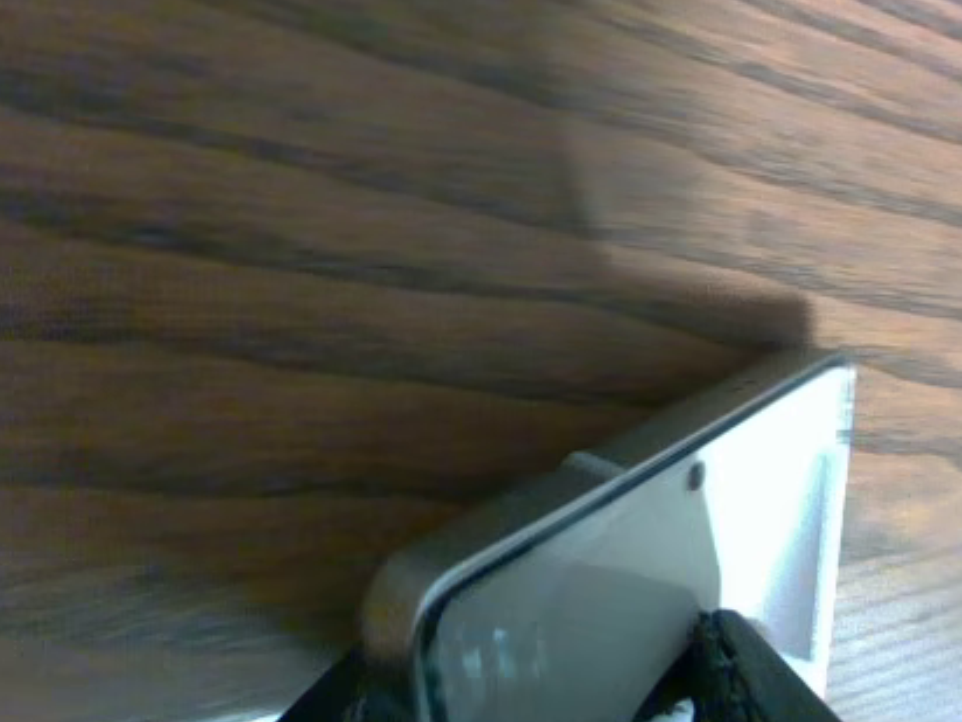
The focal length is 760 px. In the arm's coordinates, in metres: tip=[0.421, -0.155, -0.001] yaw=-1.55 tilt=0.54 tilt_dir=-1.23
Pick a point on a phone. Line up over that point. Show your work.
Phone: pixel (528, 613)
Where the gripper would land: (535, 657)
Offset right in the picture ≈ -0.009 m
Offset up in the picture ≈ 0.017 m
Picture right, in the arm's axes = (cos(yaw), sin(yaw)) = (cos(-1.55), sin(-1.55)) = (0.021, -1.000)
Picture up, in the arm's axes = (-sin(yaw), cos(yaw)) = (1.000, 0.021)
Move = offset right × picture right + offset up × picture up = -0.009 × (0.021, -1.000) + 0.017 × (1.000, 0.021) = (0.017, 0.009) m
New position = tip + move = (0.421, -0.155) + (0.017, 0.009) = (0.438, -0.146) m
Distance to move = √(0.017² + 0.009²) = 0.019 m
Lined up already (within 0.02 m)? 0.019 < 0.02, so yes
